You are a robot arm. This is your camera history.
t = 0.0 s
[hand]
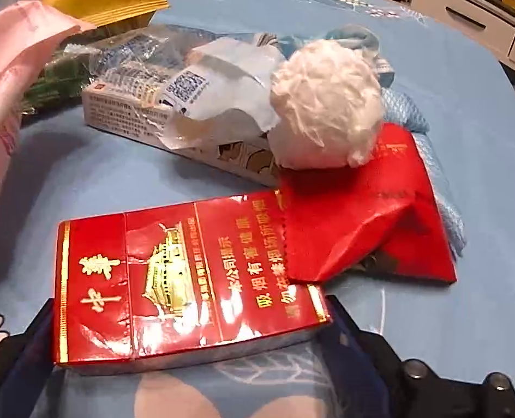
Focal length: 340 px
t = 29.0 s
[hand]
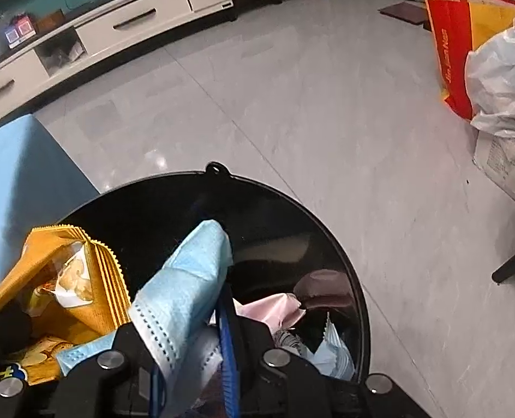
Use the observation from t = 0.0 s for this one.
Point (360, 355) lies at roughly 8.5 centimeters from the camera.
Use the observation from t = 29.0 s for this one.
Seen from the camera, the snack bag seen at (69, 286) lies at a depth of 12.6 centimeters.
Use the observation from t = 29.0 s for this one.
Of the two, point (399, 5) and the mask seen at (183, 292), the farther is point (399, 5).
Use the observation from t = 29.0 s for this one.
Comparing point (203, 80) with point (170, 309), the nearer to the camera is point (170, 309).
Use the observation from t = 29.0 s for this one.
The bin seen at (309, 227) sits 17.2 centimeters from the camera.
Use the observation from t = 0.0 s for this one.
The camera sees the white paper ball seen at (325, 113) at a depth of 9.4 centimeters.
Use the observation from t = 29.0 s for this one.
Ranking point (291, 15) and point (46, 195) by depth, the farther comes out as point (291, 15).
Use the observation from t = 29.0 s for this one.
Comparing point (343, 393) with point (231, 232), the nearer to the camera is point (343, 393).
